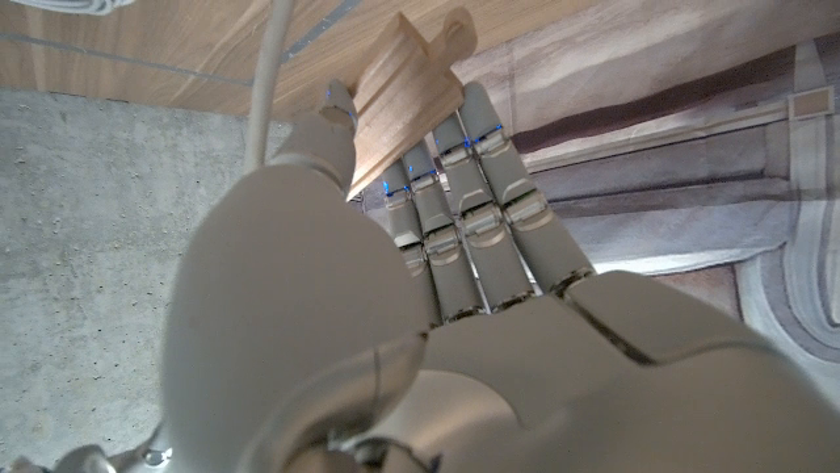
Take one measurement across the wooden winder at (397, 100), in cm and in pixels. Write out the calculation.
Physical size ≈ 3.9 cm
Opposite edges: (356, 90), (450, 113)
Size in pixels = √((450 − 356)² + (113 − 90)²) = 97 px
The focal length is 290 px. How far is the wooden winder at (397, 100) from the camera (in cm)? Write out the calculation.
Depth = focal length × physical size / size in pixels = 290 × 3.9 / 97 = 11.7 cm
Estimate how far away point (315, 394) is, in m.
0.047
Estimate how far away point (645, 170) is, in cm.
38.3
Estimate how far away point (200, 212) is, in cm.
71.7
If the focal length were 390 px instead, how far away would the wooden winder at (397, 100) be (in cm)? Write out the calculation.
Depth = focal length × physical size / size in pixels = 390 × 3.9 / 97 = 15.7 cm
